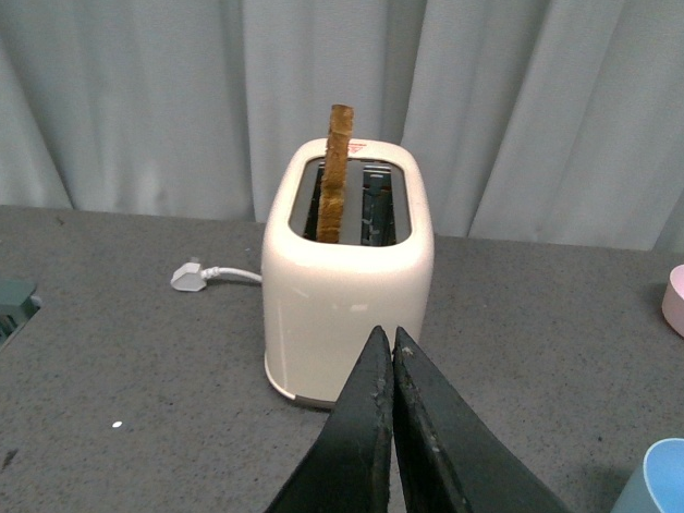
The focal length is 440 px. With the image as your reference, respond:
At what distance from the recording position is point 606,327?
1.586ft

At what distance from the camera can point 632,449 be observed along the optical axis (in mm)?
362

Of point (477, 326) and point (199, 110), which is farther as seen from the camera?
point (199, 110)

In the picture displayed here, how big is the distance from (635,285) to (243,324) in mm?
489

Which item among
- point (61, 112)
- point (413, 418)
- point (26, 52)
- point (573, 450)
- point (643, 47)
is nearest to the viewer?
point (413, 418)

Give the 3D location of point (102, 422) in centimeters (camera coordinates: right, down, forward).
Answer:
(-20.3, 14.0, 36.4)

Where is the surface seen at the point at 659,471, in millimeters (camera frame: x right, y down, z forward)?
(215, 145, 289)

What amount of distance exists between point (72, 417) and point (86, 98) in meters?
0.409

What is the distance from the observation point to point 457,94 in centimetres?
50.9

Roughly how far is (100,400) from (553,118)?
1.831ft

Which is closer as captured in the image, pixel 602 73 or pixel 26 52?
pixel 602 73

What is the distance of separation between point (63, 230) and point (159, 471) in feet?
1.379

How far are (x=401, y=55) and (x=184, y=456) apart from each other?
1.545 feet

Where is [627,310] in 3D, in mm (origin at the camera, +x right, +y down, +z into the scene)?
(339, 64, 509)

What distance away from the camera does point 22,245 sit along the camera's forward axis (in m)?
0.572

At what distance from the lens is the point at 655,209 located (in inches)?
22.68

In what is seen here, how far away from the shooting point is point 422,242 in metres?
0.309

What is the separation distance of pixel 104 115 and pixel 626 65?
638 millimetres

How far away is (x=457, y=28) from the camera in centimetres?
46.7

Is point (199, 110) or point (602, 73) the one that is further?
point (199, 110)

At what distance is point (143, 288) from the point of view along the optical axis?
1.668ft

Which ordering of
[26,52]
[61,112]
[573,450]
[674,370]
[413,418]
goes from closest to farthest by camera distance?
[413,418] < [573,450] < [674,370] < [26,52] < [61,112]

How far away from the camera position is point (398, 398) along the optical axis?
8.4cm
